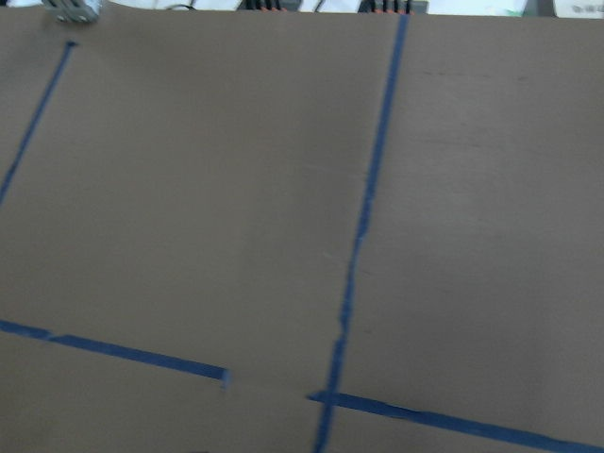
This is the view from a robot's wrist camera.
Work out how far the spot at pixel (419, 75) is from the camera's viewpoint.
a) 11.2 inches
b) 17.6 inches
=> b
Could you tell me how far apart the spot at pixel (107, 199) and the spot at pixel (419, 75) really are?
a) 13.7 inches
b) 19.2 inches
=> a
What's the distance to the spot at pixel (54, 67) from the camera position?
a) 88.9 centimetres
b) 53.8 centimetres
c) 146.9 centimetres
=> b
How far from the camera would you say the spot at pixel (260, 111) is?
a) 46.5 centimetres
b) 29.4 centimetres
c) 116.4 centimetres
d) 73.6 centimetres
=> a
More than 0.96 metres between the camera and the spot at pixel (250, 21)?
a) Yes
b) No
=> b
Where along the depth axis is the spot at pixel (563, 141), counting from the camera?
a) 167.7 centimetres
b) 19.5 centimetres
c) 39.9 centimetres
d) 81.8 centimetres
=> c
